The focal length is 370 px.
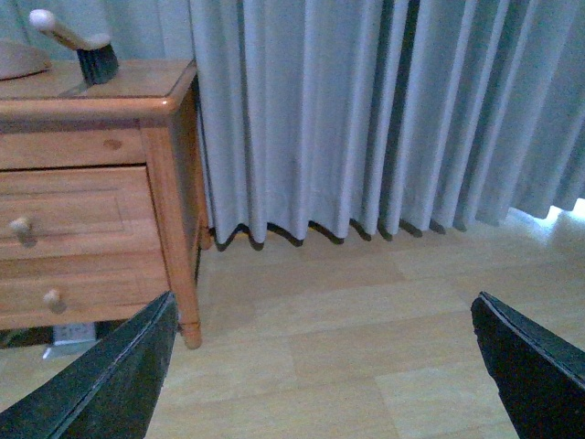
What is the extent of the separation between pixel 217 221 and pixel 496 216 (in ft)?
2.634

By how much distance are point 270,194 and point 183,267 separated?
0.431 meters

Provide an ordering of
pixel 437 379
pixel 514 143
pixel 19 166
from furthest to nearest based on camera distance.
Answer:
pixel 514 143
pixel 437 379
pixel 19 166

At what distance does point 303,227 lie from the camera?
3.373ft

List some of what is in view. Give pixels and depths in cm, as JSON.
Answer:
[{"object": "brush", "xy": [83, 48], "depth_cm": 53.1}]

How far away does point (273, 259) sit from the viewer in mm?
1042

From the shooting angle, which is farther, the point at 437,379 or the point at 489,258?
the point at 489,258

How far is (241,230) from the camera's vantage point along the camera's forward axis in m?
1.155

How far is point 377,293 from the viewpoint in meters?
0.931

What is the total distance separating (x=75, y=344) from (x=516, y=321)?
82.5 cm

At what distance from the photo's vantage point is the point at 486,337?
0.307ft

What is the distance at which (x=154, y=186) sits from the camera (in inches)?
21.59

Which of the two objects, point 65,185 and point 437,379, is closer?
point 65,185

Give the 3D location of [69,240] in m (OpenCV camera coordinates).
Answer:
(-0.354, 0.028, 0.574)

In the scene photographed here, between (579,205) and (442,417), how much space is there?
1033mm

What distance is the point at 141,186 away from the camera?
1.791 feet

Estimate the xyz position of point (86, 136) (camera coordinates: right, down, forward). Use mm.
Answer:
(-287, -121, 503)

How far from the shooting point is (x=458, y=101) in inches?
34.70
